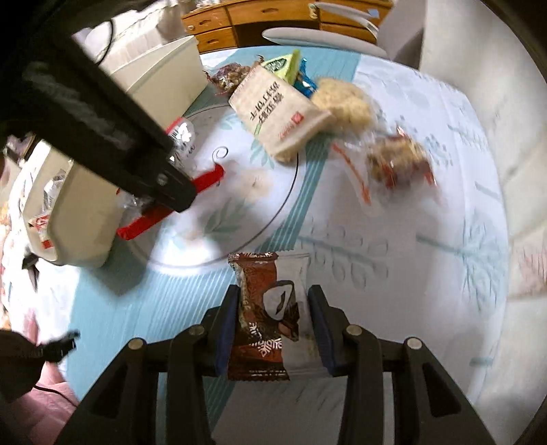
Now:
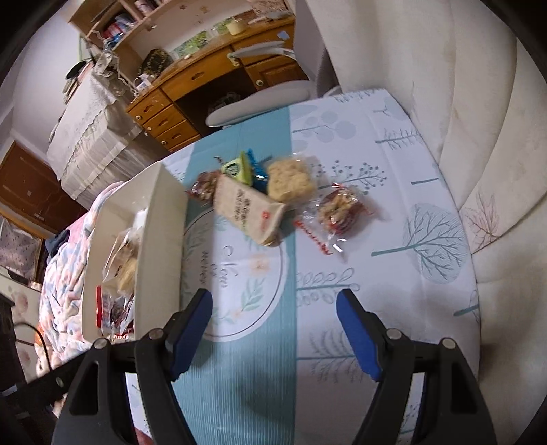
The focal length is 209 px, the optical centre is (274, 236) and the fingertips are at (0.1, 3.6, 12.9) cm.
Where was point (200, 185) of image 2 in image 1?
[226, 72]
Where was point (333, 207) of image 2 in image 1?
[396, 149]
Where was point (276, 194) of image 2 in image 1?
[322, 104]
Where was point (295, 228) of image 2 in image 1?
[329, 156]
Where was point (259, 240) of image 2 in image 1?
[271, 150]
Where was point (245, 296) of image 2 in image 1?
[216, 218]
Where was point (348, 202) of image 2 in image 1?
[416, 153]
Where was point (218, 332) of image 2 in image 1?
[157, 255]
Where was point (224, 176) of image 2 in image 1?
[260, 67]
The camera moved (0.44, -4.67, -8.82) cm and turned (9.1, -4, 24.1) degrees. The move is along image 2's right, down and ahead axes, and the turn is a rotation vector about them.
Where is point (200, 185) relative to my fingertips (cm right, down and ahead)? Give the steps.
Match in image 1: (226, 72)
Lens distortion: too large to triangulate
Estimated depth ~ 31.1 cm
Right of the camera ~ -11.7 cm
Down from the camera ~ -8.1 cm
Offset = (right, down, depth) - fingertips = (-11.7, -8.1, 31.1) - (0.1, 3.6, 12.9) = (-11.8, -11.7, 18.2) cm
Would closing now pinch that exact spot? no
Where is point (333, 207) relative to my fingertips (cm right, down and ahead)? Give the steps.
Match in image 1: (396, 149)
Lens distortion: too large to triangulate
Estimated depth ~ 22.2 cm
Right of the camera ~ 6.5 cm
Down from the camera ~ -3.1 cm
Offset = (right, down, depth) - fingertips = (6.5, -3.1, 22.2) - (0.1, 3.6, 12.9) = (6.4, -6.7, 9.3) cm
Would closing now pinch that exact spot? no
